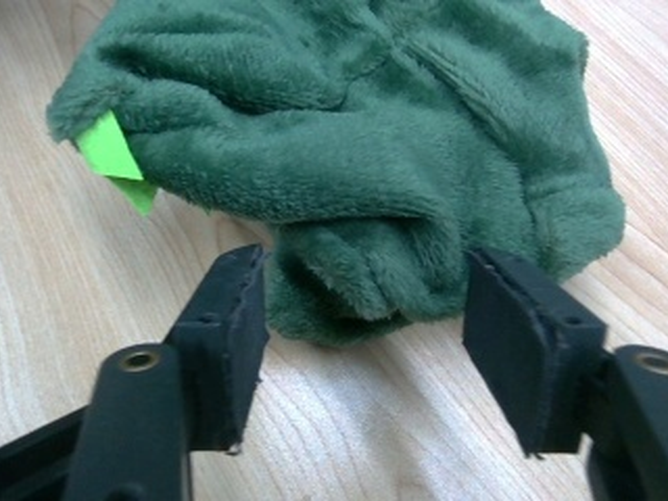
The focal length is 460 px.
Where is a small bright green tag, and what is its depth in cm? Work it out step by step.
Pixel: (101, 142)
Endpoints: (92, 125), (143, 213)
Size in pixels = sqrt((143 - 92)^2 + (213 - 125)^2) = 102 px
Physical size: about 2.3 cm
Distance = focal length * physical size / size in pixels = 460 * 2.3 / 102 = 10.4 cm
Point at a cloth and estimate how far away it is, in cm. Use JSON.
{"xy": [372, 124], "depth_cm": 11.2}
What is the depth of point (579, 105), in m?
0.129
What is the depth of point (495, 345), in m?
0.086
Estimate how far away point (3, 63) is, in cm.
17.8
